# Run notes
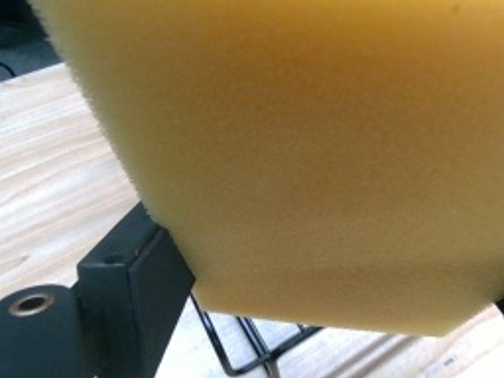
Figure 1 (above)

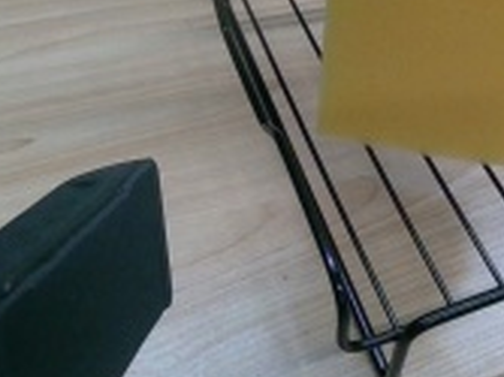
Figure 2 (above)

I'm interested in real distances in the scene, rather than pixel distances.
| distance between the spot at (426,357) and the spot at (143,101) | 15.2 cm |
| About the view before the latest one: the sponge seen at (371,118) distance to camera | 3.7 cm |
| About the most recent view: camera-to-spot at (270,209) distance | 24.6 cm |
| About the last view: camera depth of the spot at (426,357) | 21.0 cm |
